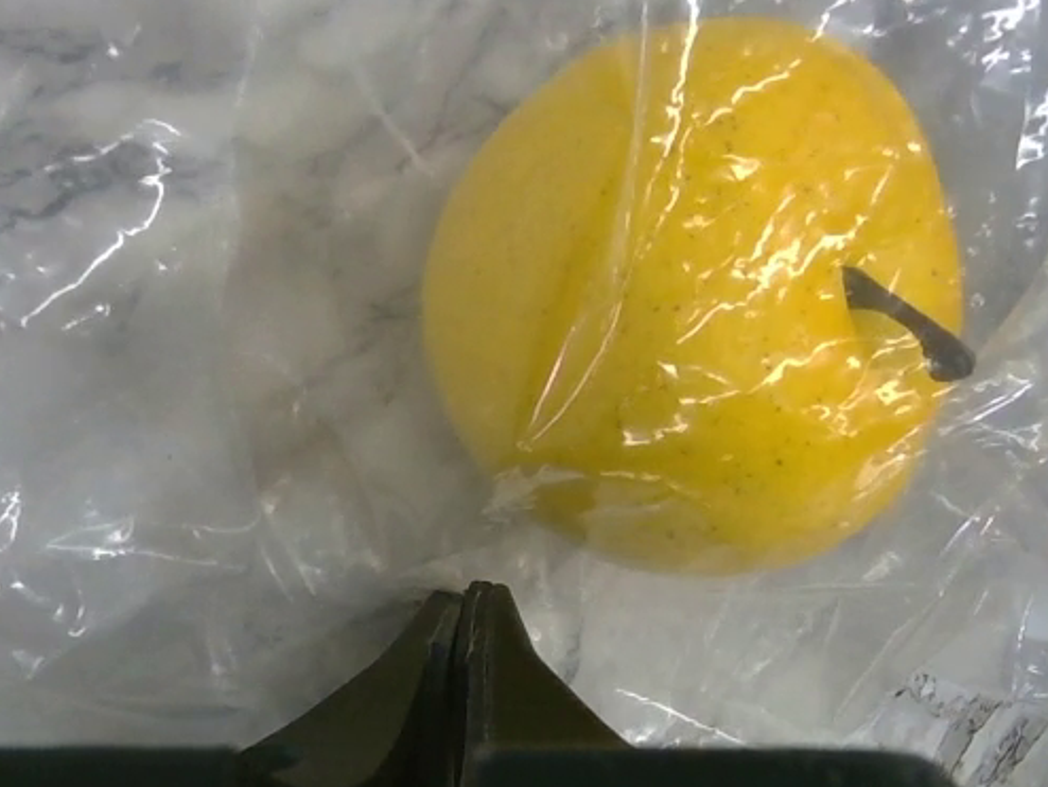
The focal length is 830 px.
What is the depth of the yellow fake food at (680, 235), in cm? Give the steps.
Actual size ≈ 8.6 cm
Edges: (646, 35), (739, 570)
Size in the image = √((739 − 646)² + (570 − 35)²) = 543 px
Distance from the camera = focal length × actual size ÷ size in the image = 830 × 8.6 ÷ 543 = 13.1 cm
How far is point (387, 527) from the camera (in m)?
0.146
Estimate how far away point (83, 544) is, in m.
0.119
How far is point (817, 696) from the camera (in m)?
0.216
